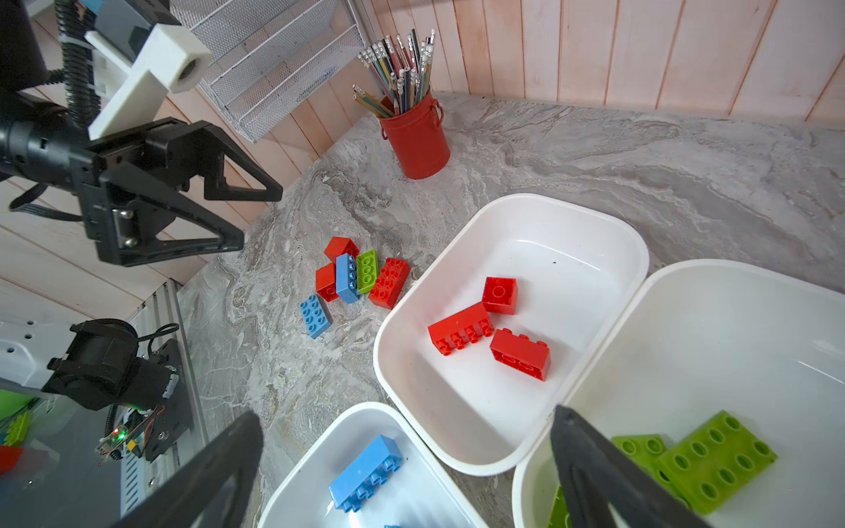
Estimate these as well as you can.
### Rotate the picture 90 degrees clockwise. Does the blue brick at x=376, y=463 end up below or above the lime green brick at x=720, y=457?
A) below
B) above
B) above

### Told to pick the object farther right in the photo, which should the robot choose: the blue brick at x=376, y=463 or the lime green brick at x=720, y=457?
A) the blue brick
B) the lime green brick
B) the lime green brick

